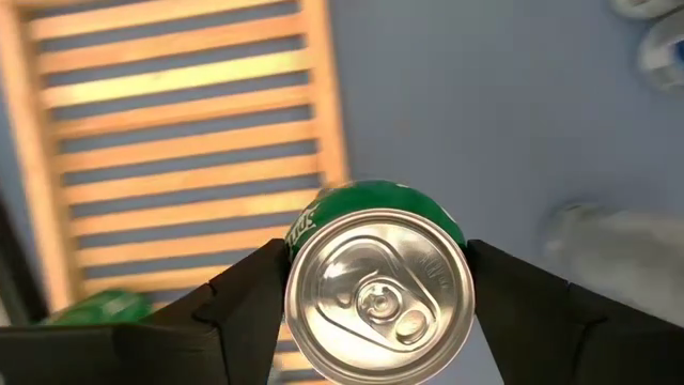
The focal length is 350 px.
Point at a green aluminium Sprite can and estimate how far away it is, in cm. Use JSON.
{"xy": [381, 292], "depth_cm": 9.3}
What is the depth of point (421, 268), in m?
0.09
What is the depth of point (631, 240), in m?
0.19
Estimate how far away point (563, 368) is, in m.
0.06
